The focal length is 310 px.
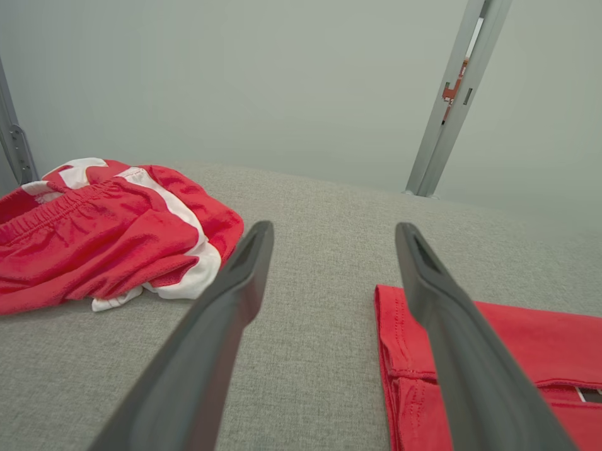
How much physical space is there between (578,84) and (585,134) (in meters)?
0.12

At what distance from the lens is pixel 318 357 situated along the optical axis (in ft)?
0.68

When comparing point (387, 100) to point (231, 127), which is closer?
point (387, 100)

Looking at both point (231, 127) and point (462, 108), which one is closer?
point (462, 108)

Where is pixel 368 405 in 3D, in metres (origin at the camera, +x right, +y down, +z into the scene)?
(0.041, 0.109, 0.186)

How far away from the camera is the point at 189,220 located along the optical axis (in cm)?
26.4

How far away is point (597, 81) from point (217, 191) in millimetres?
780

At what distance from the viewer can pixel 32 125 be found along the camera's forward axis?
76.2cm

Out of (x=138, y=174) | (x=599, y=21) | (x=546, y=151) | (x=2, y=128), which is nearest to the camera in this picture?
(x=138, y=174)

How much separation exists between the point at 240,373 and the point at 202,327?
143 millimetres

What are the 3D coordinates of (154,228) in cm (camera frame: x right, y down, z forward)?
(-10.8, 0.2, 23.5)

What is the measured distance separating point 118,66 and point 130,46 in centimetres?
5.3

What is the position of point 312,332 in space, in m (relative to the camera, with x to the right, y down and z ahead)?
(0.008, 0.076, 0.221)

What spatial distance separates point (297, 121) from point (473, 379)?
0.68 m

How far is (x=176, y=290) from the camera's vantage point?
221 millimetres

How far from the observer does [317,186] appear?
0.42m

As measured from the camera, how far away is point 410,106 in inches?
25.23

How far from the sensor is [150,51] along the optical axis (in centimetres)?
64.3

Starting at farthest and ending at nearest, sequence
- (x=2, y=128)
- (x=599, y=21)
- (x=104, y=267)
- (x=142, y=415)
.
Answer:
(x=2, y=128) > (x=599, y=21) > (x=104, y=267) > (x=142, y=415)

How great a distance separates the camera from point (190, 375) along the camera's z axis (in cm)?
6.2

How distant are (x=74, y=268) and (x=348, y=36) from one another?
59.4 cm

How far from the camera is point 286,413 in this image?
0.18 meters
